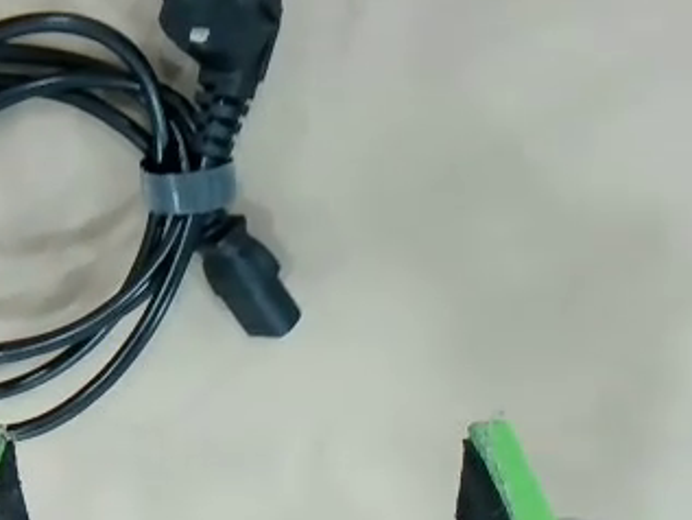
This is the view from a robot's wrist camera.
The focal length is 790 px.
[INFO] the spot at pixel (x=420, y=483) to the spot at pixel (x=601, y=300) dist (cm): 12
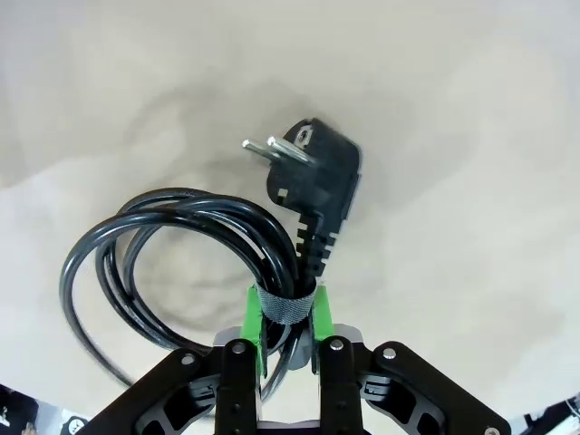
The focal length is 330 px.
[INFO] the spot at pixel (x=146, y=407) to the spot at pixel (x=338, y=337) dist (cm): 7
